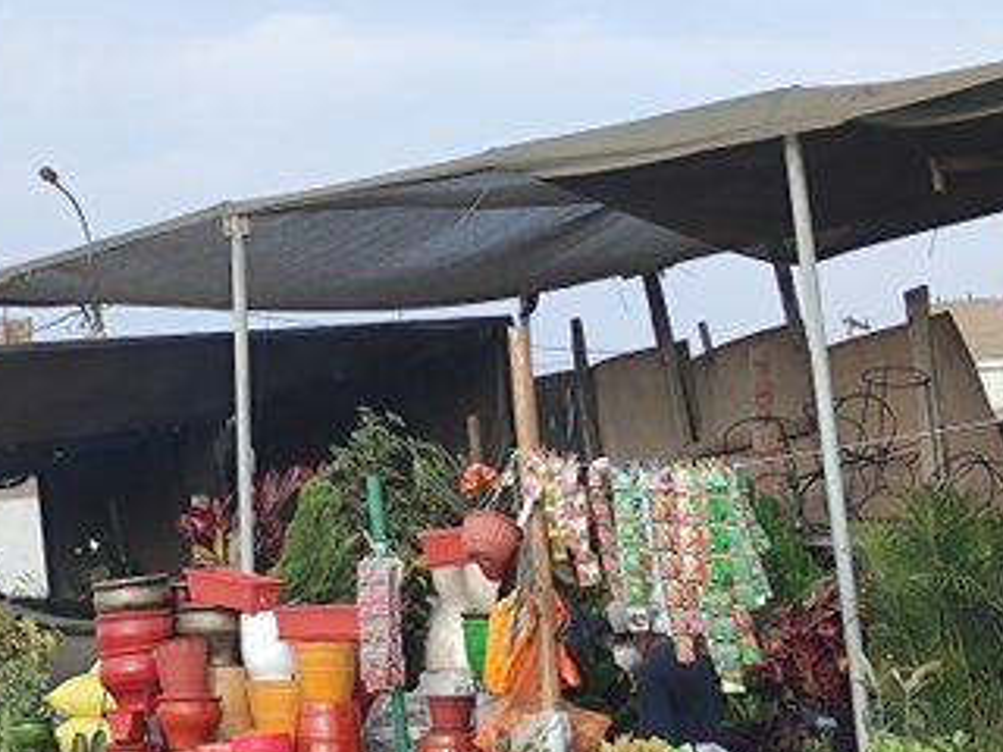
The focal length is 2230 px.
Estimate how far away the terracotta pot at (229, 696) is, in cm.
1083.6
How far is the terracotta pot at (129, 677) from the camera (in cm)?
1100.0
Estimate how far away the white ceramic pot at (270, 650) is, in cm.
1062.9
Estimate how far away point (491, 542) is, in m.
9.336
